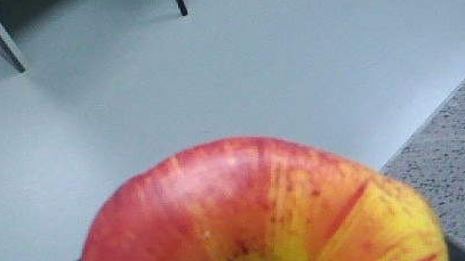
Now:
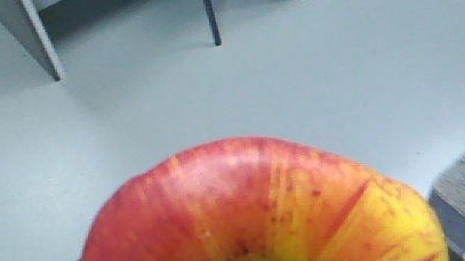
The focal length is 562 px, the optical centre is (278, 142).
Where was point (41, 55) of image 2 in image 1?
[1, 47]
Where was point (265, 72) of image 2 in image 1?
[236, 38]
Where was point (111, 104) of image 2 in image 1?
[80, 90]
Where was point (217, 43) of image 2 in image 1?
[184, 14]
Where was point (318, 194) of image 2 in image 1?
moved
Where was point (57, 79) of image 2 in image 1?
[22, 70]
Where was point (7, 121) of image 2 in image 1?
out of view
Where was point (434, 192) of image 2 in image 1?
hidden
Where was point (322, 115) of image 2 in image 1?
[299, 78]
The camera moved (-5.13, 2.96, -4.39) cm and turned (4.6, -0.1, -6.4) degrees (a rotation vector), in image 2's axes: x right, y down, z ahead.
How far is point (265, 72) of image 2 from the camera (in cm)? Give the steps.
Match in image 1: (236, 38)
Lens distortion: small
Corrected for the turn = (236, 38) rotated by (-4.6, 0.1, 6.4) degrees = (247, 80)
Parallax in x = 247 − 265 = -18 px
Pixels from centre = 247 − 278 = -31 px
Depth = (focal length × move right − pixels from centre × move ahead) / parallax = (562 × (-5.13) − (-31) × (-4.39)) / (-18) = (-2883.06 − 136.09) / (-18) = -3019.15 / (-18) = 167.7 cm
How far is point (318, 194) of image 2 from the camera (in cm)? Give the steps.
Match in image 1: it moved, so can't triangulate
Estimated depth ≈ 8.8 cm
